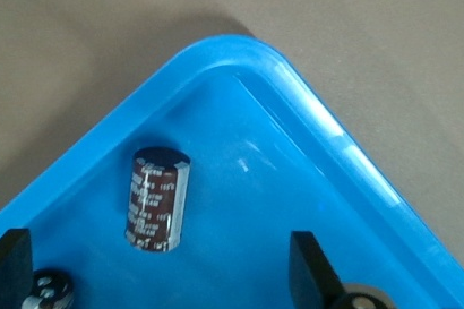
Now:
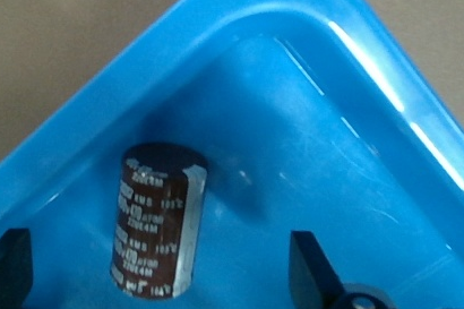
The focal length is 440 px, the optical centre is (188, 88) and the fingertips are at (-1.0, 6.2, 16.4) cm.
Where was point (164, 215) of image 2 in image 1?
[162, 194]
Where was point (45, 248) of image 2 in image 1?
[76, 223]
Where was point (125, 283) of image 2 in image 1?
[136, 241]
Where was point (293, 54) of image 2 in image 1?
[247, 88]
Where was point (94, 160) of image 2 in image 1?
[112, 159]
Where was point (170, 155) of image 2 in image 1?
[165, 155]
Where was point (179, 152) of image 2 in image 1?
[171, 153]
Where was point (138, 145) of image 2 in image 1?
[144, 149]
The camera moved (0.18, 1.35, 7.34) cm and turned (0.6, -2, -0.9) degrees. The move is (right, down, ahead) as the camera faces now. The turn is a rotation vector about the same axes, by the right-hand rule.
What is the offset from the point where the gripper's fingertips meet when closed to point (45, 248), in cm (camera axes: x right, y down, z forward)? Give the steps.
Same point in image 1: (76, 223)
Lens distortion: small
Without the rotation = (76, 223) rotated by (-0.6, 2, 0.9) degrees = (90, 225)
Parallax in x = 90 - 45 = 45 px
Pixels from centre = 90 - 188 = -98 px
Depth = (focal length · move right - pixels from centre · move ahead) / parallax = (440 · 0.18 - (-98) · 7.34) / 45 = (79.2 - (-719.32)) / 45 = 798.52 / 45 = 17.7 cm
Right of the camera = (x - centre x) · depth / focal length = (45 - 188) · 17.7 / 440 = -5.8 cm
Down from the camera = (y - centre y) · depth / focal length = (248 - 88) · 17.7 / 440 = 6.4 cm
From the fingertips = (right, down, depth) - fingertips = (-5.8, 6.4, 17.7) - (-1.0, 6.2, 16.4) = (-4.8, 0.2, 1.3) cm
Would closing now pinch that exact spot? maybe
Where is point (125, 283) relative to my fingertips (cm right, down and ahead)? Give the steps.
Same point in image 1: (136, 241)
Lens distortion: small
Without the rotation = (136, 241) rotated by (-0.6, 2, 0.9) degrees = (149, 245)
Parallax in y = 245 - 283 = -38 px
Pixels from centre = 245 - 88 = 157 px
Depth = (focal length · move down - pixels from centre · move ahead) / parallax = (440 · 1.35 - 157 · 7.34) / (-38) = (594 - 1152.38) / (-38) = -558.38 / (-38) = 14.7 cm
Right of the camera = (x - centre x) · depth / focal length = (125 - 188) · 14.7 / 440 = -2.1 cm
Down from the camera = (y - centre y) · depth / focal length = (283 - 88) · 14.7 / 440 = 6.5 cm
From the fingertips = (right, down, depth) - fingertips = (-2.1, 6.5, 14.7) - (-1.0, 6.2, 16.4) = (-1.1, 0.3, -1.7) cm
Would closing now pinch that exact spot? yes
